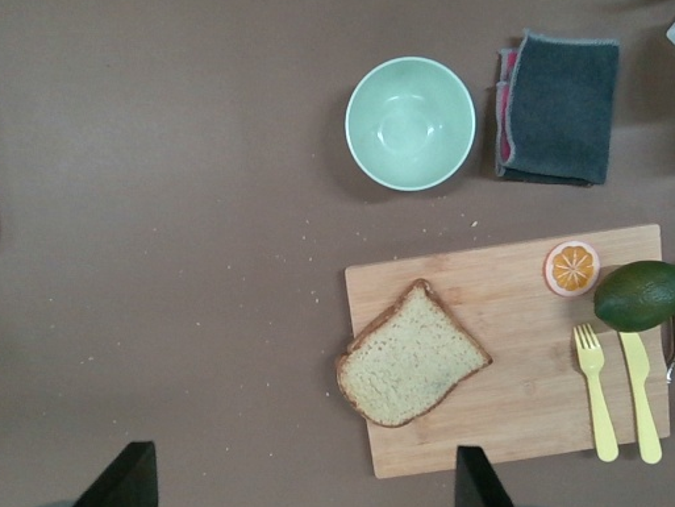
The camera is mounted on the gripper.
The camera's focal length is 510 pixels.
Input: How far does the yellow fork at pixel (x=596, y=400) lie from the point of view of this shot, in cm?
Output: 53.6cm.
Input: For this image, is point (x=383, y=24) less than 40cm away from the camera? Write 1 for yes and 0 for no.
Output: 0
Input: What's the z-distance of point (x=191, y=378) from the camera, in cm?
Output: 55.6cm.
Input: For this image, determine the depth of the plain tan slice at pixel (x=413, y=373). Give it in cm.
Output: 52.3cm.
